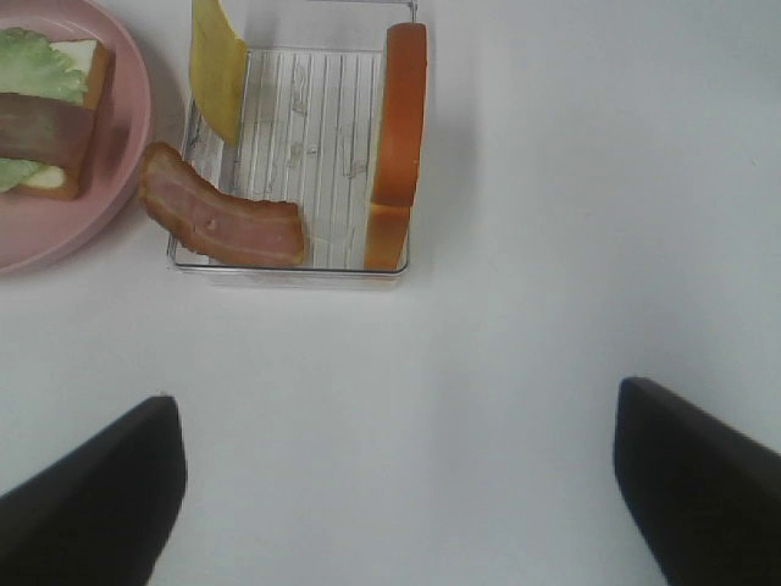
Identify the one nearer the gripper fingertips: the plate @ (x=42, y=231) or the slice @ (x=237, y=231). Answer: The slice.
